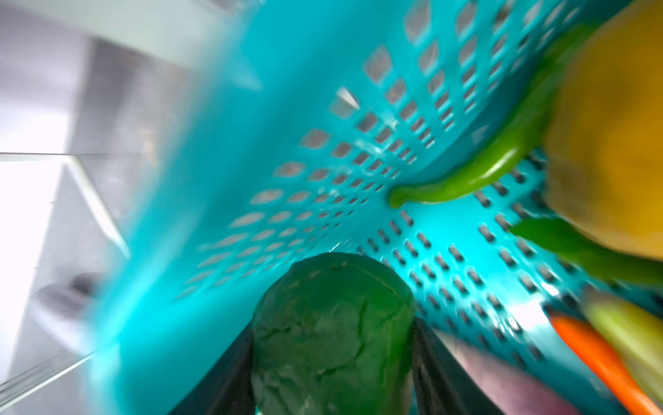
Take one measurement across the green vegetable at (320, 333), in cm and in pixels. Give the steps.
Physical span: about 5.4 cm
Edges: (252, 333), (413, 333)
Span in the image = 413 - 252 = 161 px
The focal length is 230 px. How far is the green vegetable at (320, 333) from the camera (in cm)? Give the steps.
Depth = focal length * physical span / span in the image = 230 * 5.4 / 161 = 7.7 cm
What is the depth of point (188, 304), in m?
0.10
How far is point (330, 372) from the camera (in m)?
0.07
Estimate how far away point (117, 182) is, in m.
0.25
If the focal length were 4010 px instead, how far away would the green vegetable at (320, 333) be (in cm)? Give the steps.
Depth = focal length * physical span / span in the image = 4010 * 5.4 / 161 = 134.5 cm
